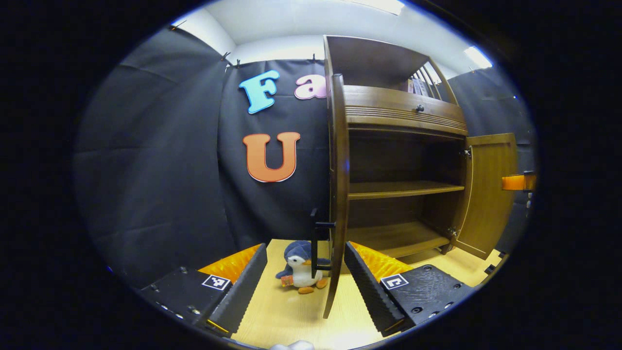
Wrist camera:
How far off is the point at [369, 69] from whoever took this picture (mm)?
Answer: 603 mm
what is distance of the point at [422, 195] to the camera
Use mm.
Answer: 724 mm
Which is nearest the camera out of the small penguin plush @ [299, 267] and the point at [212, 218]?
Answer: The small penguin plush @ [299, 267]
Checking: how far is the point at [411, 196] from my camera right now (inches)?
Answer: 28.6 in
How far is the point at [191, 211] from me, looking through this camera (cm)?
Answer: 52.0 cm
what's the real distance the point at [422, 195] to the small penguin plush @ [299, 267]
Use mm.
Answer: 789 mm
